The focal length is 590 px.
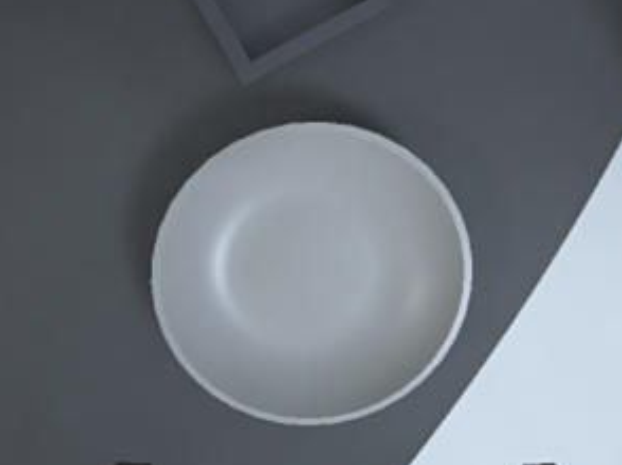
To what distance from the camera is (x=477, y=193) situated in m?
0.233

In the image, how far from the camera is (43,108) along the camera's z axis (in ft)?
0.701

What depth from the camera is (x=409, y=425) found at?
0.853 ft

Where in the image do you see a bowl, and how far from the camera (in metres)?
(312, 273), 0.234 metres

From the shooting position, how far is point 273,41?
0.210m

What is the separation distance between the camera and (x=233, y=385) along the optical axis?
0.229 metres

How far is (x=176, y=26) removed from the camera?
0.209 m

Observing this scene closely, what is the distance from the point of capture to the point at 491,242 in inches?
9.41

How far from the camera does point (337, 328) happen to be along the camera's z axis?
24.0 centimetres
